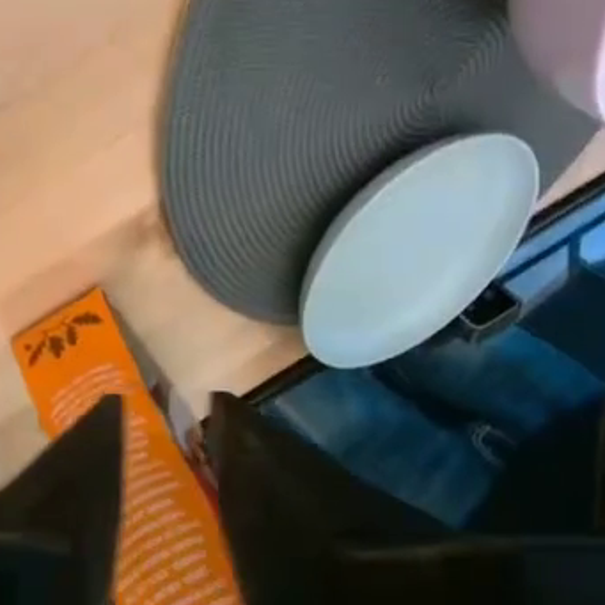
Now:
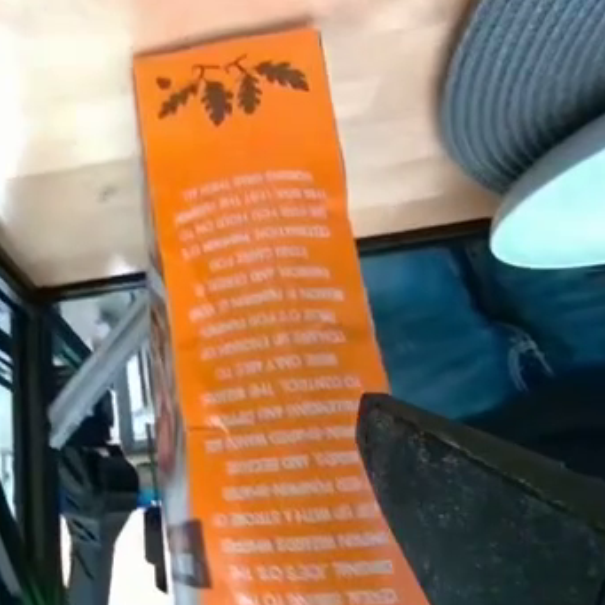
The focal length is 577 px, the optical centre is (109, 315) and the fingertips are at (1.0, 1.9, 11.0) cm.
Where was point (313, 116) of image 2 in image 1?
[107, 333]
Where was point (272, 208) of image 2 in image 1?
[94, 389]
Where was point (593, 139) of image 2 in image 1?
[308, 276]
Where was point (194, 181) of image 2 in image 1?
[54, 391]
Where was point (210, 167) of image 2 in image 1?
[60, 381]
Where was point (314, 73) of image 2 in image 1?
[103, 311]
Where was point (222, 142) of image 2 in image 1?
[63, 366]
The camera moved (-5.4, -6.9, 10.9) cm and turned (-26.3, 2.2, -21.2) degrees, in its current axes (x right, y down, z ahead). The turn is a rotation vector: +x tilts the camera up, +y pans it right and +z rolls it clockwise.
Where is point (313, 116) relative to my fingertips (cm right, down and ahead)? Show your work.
Same point in image 1: (107, 333)
Lens distortion: small
With the camera's turn undone = (107, 333) rotated by (26.3, -2.2, 21.2) degrees = (129, 52)
Disparity in x = 129 - 313 = -184 px
Pixels from centre = 129 - 109 = 20 px
Depth = (focal length * move right - pixels from centre * move ahead) / disparity = (577 * (-5.4) - 20 * 10.9) / (-184) = (-3115.8 - 218) / (-184) = -3333.8 / (-184) = 18.1 cm
Right of the camera = (x - centre x) * depth / focal length = (313 - 109) * 18.1 / 577 = 6.4 cm
Down from the camera = (y - centre y) * depth / focal length = (116 - 315) * 18.1 / 577 = -6.2 cm
Offset = (right, down, depth) - fingertips = (6.4, -6.2, 18.1) - (1.0, 1.9, 11.0) = (5.4, -8.1, 7.1) cm
Is that point where the fingertips would close? no
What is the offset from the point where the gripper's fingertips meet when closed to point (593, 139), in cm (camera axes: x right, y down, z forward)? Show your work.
Same point in image 1: (308, 276)
Lens distortion: small
With the camera's turn undone = (308, 276) rotated by (26.3, -2.2, 21.2) degrees = (358, 75)
Disparity in x = 358 - 593 = -235 px
Pixels from centre = 358 - 109 = 249 px
Depth = (focal length * move right - pixels from centre * move ahead) / disparity = (577 * (-5.4) - 249 * 10.9) / (-235) = (-3115.8 - 2714.1) / (-235) = -5829.9 / (-235) = 24.8 cm
Right of the camera ~ 21.1 cm
Down from the camera ~ -7.7 cm
Offset = (right, down, depth) - fingertips = (21.1, -7.7, 24.8) - (1.0, 1.9, 11.0) = (20.1, -9.6, 13.8) cm
Is that point where the fingertips would close? no
